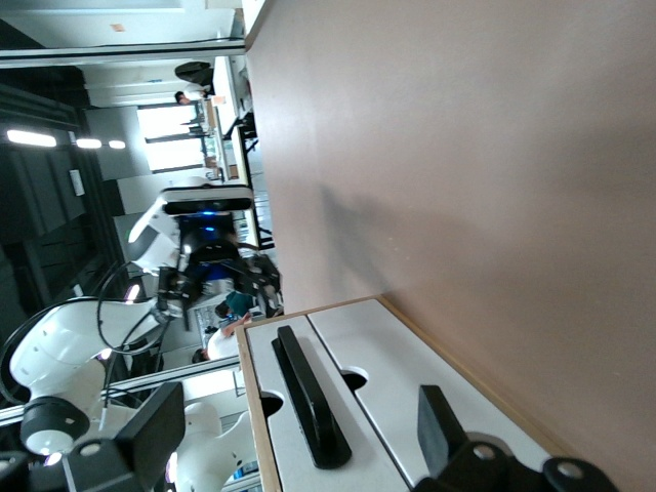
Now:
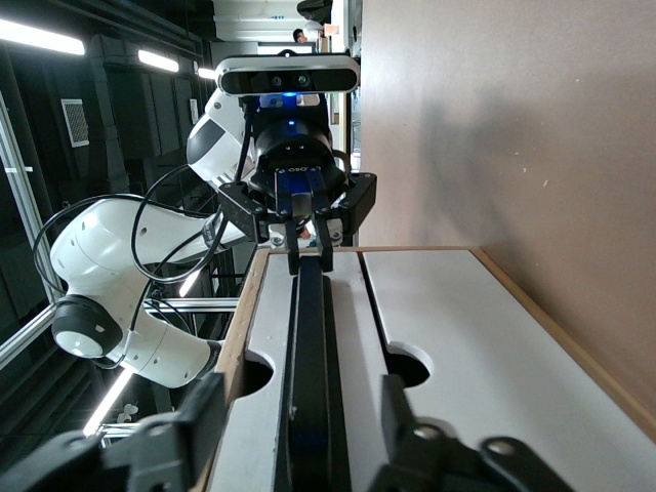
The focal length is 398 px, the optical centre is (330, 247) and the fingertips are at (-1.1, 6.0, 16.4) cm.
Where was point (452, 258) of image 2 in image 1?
[366, 306]
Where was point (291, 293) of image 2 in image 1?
[274, 351]
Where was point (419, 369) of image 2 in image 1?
[360, 379]
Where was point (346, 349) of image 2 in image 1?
[320, 376]
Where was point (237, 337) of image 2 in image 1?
[252, 386]
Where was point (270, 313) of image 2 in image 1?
[265, 367]
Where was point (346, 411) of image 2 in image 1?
[331, 408]
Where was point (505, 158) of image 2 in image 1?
[384, 240]
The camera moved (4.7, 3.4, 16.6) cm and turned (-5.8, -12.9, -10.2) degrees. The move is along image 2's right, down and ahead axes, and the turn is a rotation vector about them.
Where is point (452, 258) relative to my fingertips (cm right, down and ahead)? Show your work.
Same point in image 1: (366, 306)
Lens distortion: small
With the camera's turn undone = (366, 306) rotated by (5.8, 12.9, 10.2) degrees = (450, 281)
Parallax in y = 281 - 258 = 23 px
Pixels from centre = 281 - 247 = 34 px
Depth = (focal length × move down - pixels from centre × move ahead) / parallax = (398 × 3.4 - 34 × 16.6) / 23 = (1353.2 - 564.4) / 23 = 788.8 / 23 = 34.3 cm
Right of the camera = (x - centre x) × depth / focal length = (452 - 330) × 34.3 / 398 = 10.5 cm
Down from the camera = (y - centre y) × depth / focal length = (258 - 247) × 34.3 / 398 = 0.9 cm
From the fingertips = (right, down, depth) - fingertips = (10.5, 0.9, 34.3) - (-1.1, 6.0, 16.4) = (11.6, -5.1, 17.9) cm
Is that point where the fingertips would close? no
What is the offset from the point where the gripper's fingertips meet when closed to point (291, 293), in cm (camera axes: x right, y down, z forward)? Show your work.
Same point in image 1: (274, 351)
Lens distortion: small
With the camera's turn undone = (274, 351) rotated by (5.8, 12.9, 10.2) degrees = (350, 305)
Parallax in x = 350 - 291 = 59 px
Pixels from centre = 350 - 330 = 20 px
Depth = (focal length × move right - pixels from centre × move ahead) / parallax = (398 × 4.7 - 20 × 16.6) / 59 = (1870.6 - 332) / 59 = 1538.6 / 59 = 26.1 cm
Right of the camera = (x - centre x) × depth / focal length = (291 - 330) × 26.1 / 398 = -2.6 cm
Down from the camera = (y - centre y) × depth / focal length = (293 - 247) × 26.1 / 398 = 3.0 cm
From the fingertips = (right, down, depth) - fingertips = (-2.6, 3.0, 26.1) - (-1.1, 6.0, 16.4) = (-1.5, -3.0, 9.7) cm
Is that point where the fingertips would close? no
